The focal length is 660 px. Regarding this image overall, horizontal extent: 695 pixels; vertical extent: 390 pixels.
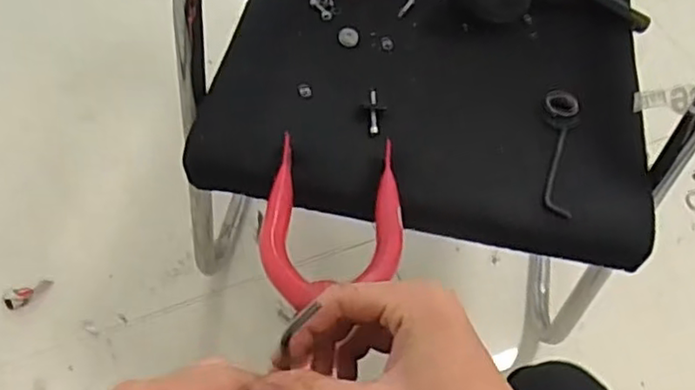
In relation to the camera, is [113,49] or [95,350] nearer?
[95,350]

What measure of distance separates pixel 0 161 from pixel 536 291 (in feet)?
3.07

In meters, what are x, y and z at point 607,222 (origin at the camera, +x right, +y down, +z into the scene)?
(0.256, 0.027, 0.649)

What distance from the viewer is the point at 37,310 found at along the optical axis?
1.02m

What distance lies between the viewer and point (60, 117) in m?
1.18

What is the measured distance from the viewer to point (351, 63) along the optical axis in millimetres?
720

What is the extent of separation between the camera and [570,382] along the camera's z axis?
562 millimetres

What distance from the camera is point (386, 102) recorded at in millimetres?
684

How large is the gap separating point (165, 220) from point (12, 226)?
0.801 ft

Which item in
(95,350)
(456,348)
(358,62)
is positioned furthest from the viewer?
(95,350)

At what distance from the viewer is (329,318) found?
317 mm

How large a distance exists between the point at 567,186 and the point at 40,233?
33.11 inches

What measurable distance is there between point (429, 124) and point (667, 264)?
0.68m

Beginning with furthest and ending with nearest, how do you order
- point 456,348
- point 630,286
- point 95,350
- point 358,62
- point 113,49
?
point 113,49
point 630,286
point 95,350
point 358,62
point 456,348

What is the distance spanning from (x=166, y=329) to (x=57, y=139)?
40.5 centimetres

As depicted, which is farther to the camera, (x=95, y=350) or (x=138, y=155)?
(x=138, y=155)

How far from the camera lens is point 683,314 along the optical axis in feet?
3.59

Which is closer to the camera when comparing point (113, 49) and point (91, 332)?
point (91, 332)

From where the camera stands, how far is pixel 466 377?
288 millimetres

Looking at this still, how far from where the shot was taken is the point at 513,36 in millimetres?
740

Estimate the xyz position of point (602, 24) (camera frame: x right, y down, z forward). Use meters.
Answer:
(0.310, -0.207, 0.801)

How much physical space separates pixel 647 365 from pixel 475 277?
0.974ft

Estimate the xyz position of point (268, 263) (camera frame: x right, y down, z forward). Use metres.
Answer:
(-0.065, 0.056, 0.541)
